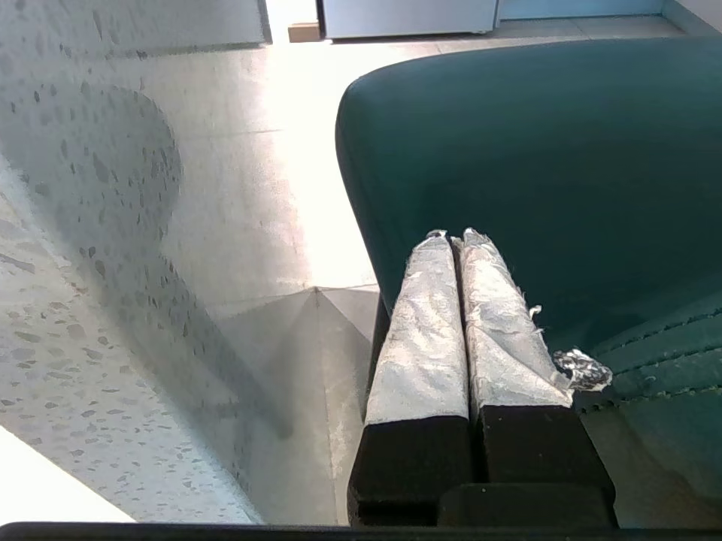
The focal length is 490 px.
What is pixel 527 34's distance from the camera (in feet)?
5.96

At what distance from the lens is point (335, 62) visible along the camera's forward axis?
5.475 ft

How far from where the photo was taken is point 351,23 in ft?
5.52

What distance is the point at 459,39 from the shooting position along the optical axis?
1.78 meters

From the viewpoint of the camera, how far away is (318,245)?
1.12 meters

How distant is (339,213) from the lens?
1189 mm

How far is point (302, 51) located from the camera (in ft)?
5.67
